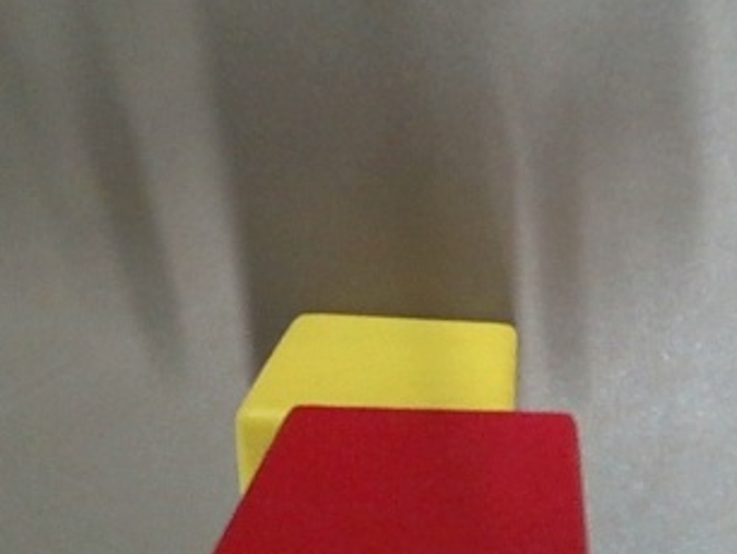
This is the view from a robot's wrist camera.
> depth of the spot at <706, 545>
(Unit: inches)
Looks like 8.5 inches.
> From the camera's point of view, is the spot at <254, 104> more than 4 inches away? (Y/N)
Y
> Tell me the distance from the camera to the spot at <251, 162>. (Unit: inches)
I'd say 8.1 inches.
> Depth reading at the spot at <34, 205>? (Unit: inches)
Approximately 8.5 inches.
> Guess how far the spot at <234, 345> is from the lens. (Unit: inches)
About 8.7 inches from the camera.
